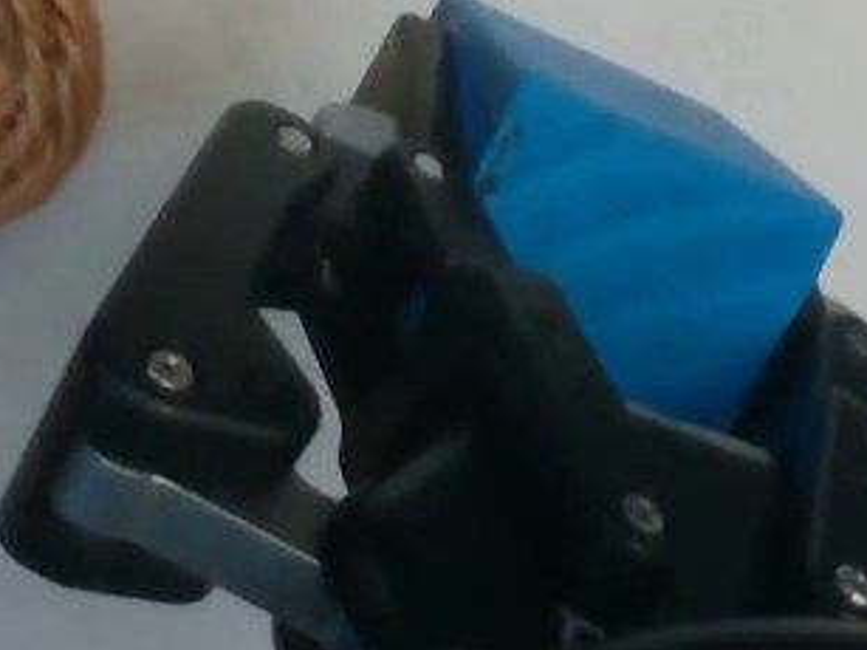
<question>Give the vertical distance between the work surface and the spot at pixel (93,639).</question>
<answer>The spot at pixel (93,639) is 0.0 cm above the work surface.</answer>
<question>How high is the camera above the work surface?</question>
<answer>The camera is 38.2 cm above the work surface.</answer>
